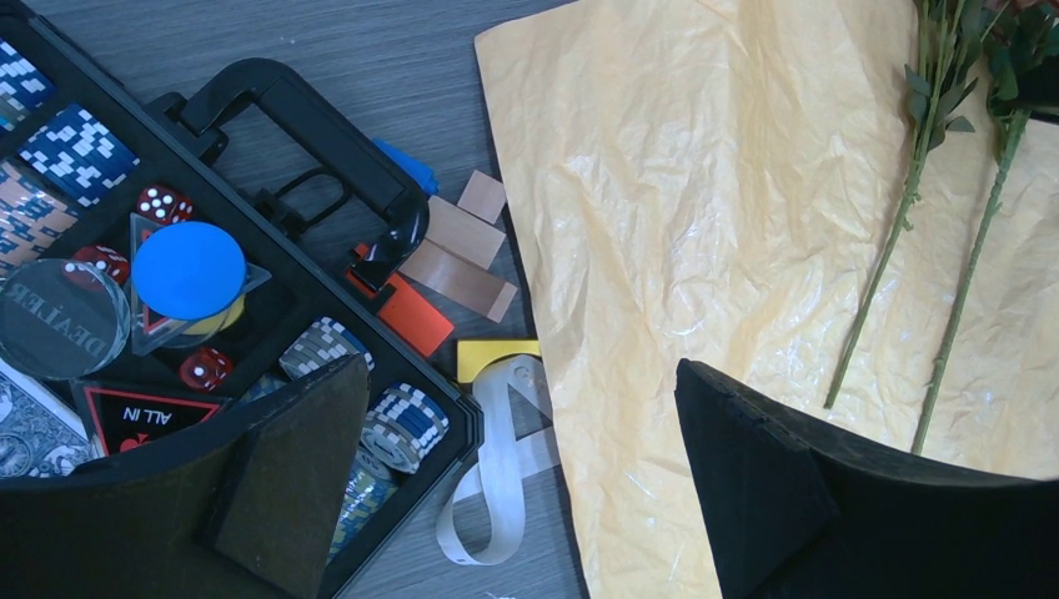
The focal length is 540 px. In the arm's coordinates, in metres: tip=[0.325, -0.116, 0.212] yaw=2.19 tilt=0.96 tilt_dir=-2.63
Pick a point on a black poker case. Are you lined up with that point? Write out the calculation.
Black poker case: at (166, 130)
Where the gripper would land if lowered vertically: (480, 356)
Error right in the picture: about -0.161 m
Error up in the picture: about 0.116 m
Picture right, in the arm's axes = (cos(yaw), sin(yaw)) = (cos(2.19), sin(2.19)) = (-0.580, 0.814)
Picture up, in the arm's axes = (-sin(yaw), cos(yaw)) = (-0.814, -0.580)
Move = error right * picture right + error up * picture up = -0.161 * (-0.580, 0.814) + 0.116 * (-0.814, -0.580) = (-0.001, -0.198) m
Target = tip + move = (0.325, -0.116) + (-0.001, -0.198) = (0.324, -0.314) m
Length of the move = sqrt((-0.001)^2 + (-0.198)^2) = 0.198 m
Lined up (within 0.02 m)? 0.198 >= 0.02, so no
